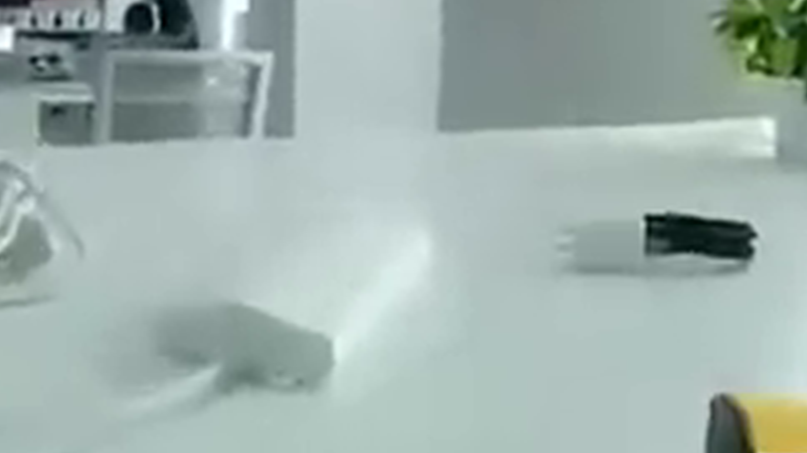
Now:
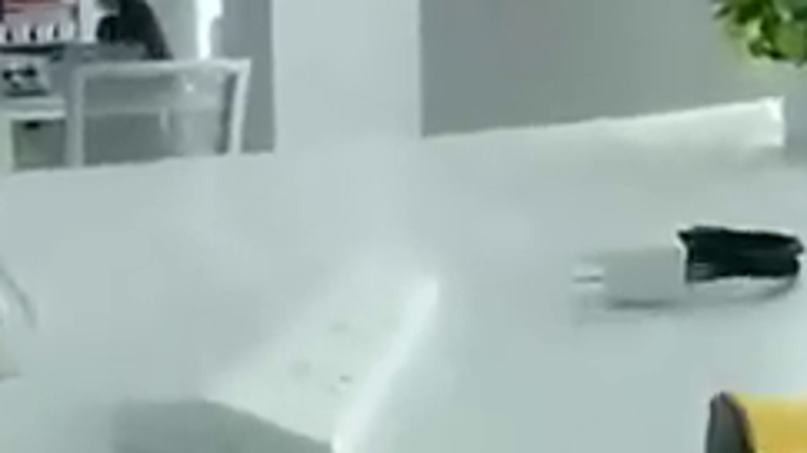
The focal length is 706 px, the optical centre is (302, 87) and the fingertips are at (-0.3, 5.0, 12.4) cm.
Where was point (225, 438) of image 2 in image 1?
[242, 336]
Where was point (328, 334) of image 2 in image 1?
[335, 265]
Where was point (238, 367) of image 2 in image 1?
[260, 281]
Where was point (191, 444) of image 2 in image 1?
[213, 341]
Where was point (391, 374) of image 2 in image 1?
[385, 302]
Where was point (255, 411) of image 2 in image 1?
[267, 310]
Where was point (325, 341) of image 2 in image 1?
[332, 269]
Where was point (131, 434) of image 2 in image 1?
[161, 334]
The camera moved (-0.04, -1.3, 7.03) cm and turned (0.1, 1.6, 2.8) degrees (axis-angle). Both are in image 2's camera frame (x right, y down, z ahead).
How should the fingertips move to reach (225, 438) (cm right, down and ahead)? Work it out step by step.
Match in image 1: (242, 336)
Lens distortion: too large to triangulate
Depth ≈ 22.8 cm
Right of the camera ≈ -2.7 cm
Down from the camera ≈ 12.5 cm
Offset = (right, down, depth) - fingertips = (-2.7, 12.5, 22.8) - (-0.3, 5.0, 12.4) = (-2.4, 7.5, 10.4) cm
Between the fingers? no
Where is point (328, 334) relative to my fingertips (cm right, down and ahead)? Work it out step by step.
Match in image 1: (335, 265)
Lens distortion: too large to triangulate
Depth ≈ 29.8 cm
Right of the camera ≈ 1.1 cm
Down from the camera ≈ 10.9 cm
Offset = (right, down, depth) - fingertips = (1.1, 10.9, 29.8) - (-0.3, 5.0, 12.4) = (1.4, 5.9, 17.4) cm
Between the fingers? no
